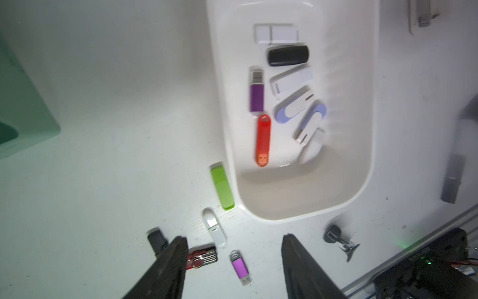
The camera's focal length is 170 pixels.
For a straight-on approach to the purple flash drive seen at (256,72), shift the end effector 2.4 centimeters to the right and 7.3 centimeters up.
The distance from the fingertips to the red flash drive seen at (264,119) is 15.2 centimeters.
For the fingertips to be even with the purple flash drive seen at (256,72), the arm must advance 16.1 centimeters.
